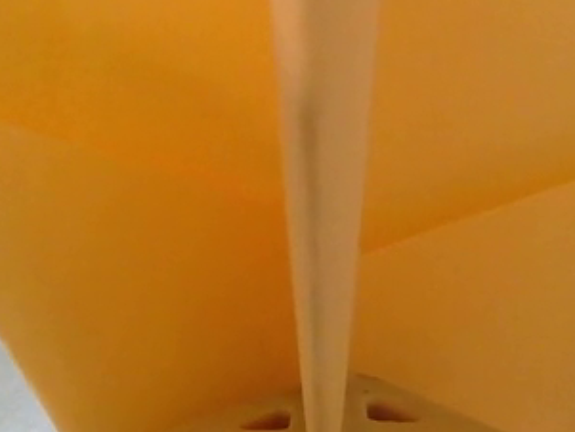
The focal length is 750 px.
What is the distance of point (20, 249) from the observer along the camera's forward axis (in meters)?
0.099

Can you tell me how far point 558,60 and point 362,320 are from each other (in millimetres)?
42

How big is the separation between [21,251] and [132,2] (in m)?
0.035

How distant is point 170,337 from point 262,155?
0.084 ft

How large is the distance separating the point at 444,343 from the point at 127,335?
4.1cm

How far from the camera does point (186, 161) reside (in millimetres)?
94

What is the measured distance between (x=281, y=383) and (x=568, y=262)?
40 mm

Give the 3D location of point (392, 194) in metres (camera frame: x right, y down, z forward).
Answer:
(0.013, -0.003, 0.095)

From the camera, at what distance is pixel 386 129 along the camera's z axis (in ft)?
0.310

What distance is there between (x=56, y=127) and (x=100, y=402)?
0.036m

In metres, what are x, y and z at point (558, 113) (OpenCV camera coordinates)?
(0.035, -0.013, 0.096)

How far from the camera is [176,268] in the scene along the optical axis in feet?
0.313

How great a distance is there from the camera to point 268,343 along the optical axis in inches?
3.79

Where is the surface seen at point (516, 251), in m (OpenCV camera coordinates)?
(0.030, 0.004, 0.096)

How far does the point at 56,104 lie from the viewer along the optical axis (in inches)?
3.74

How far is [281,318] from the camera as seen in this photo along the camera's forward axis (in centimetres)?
9.6

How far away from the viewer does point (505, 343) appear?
100 millimetres

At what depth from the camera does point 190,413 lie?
0.324ft
